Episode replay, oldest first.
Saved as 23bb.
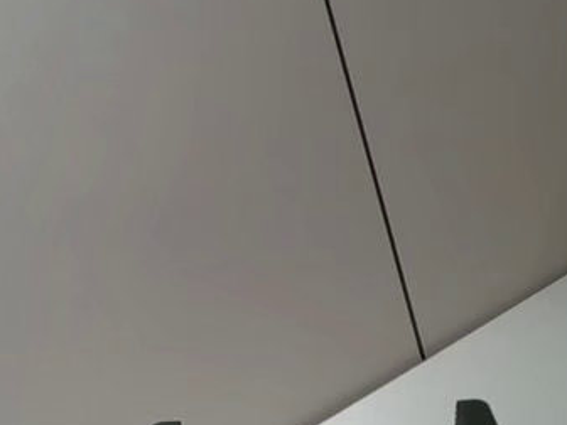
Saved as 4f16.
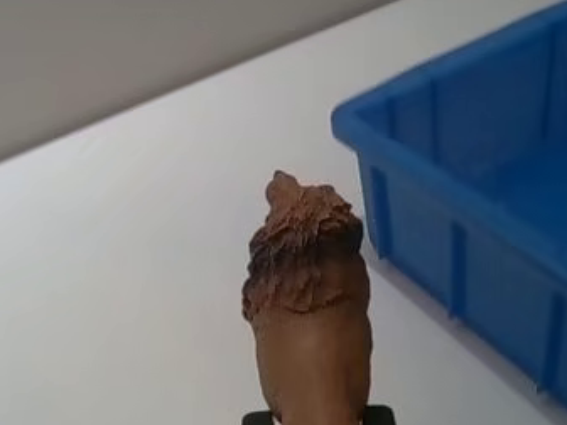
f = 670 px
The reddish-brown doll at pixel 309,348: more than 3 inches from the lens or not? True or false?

True.

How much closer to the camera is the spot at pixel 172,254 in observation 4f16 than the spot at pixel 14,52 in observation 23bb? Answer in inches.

4.0 inches.

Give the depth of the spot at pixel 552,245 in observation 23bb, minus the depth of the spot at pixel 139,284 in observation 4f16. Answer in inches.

13.9 inches.

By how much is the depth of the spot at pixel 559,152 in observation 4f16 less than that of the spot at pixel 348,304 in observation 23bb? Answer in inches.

9.1 inches.

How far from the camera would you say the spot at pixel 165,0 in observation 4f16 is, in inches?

~17.4 inches.

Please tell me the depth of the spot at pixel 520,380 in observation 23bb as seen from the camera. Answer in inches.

~21.1 inches.

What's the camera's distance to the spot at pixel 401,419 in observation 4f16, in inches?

~9.3 inches.

